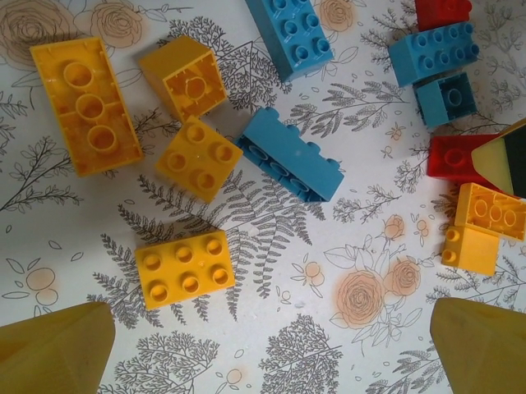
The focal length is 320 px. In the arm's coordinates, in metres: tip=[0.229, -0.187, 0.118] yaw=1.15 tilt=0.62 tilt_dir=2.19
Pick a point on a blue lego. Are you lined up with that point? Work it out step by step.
Blue lego: pixel (291, 164)
Spot straight below the gripper: (218, 273)
Gap right in the image ≈ 0.040 m
Gap up in the image ≈ 0.058 m
Image right, in the arm's axes = (cos(yaw), sin(yaw)) = (cos(1.15), sin(1.15)) = (0.408, 0.913)
Image up, in the arm's axes = (-sin(yaw), cos(yaw)) = (-0.913, 0.408)
Move = gap right * image right + gap up * image up = 0.040 * (0.408, 0.913) + 0.058 * (-0.913, 0.408) = (-0.037, 0.060) m
Goal = tip + move = (0.229, -0.187) + (-0.037, 0.060) = (0.192, -0.127) m
Length of the move = sqrt((-0.037)^2 + 0.060^2) = 0.070 m
Lined up (within 0.02 m)? 0.070 >= 0.02, so no
